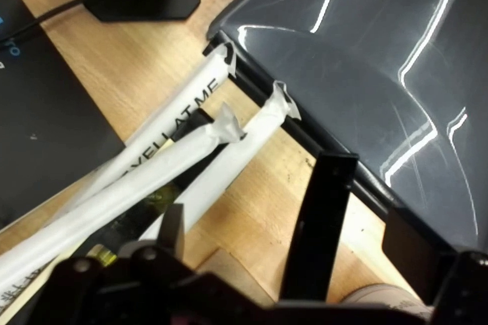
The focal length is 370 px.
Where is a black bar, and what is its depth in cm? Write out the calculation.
Position in the image: (321, 223)
Edge pixels: (296, 222), (340, 232)
Span in pixels = √((340 − 296)² + (232 − 222)²) = 45 px
Physical span ≈ 1.7 cm
Distance from the camera = focal length × physical span ÷ span in pixels = 370 × 1.7 ÷ 45 = 14.0 cm
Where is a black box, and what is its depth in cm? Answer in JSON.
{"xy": [38, 133], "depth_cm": 19.2}
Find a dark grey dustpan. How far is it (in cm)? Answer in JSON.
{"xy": [348, 78], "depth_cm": 22.0}
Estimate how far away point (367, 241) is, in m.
0.238
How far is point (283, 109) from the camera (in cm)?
19.3
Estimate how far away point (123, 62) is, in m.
0.209
